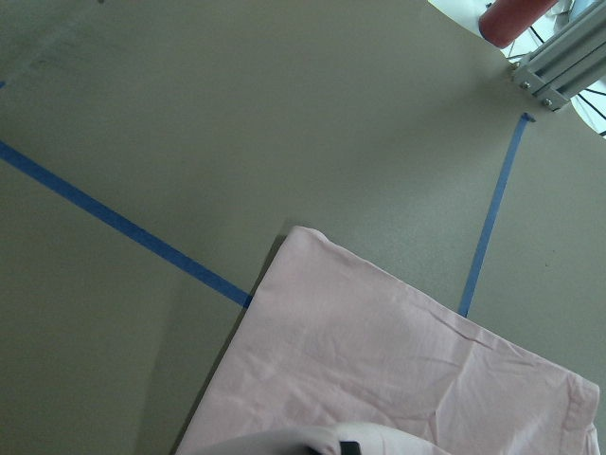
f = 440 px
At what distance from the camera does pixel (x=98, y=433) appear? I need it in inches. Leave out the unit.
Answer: 10.4
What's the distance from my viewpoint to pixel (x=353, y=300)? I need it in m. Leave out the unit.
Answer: 0.352
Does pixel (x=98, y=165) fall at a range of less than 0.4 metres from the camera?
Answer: yep
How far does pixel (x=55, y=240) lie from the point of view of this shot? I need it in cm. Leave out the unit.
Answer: 29.0
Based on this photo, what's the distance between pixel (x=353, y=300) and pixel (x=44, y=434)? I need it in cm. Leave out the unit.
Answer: 22.4
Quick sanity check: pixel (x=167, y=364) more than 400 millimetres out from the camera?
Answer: nope
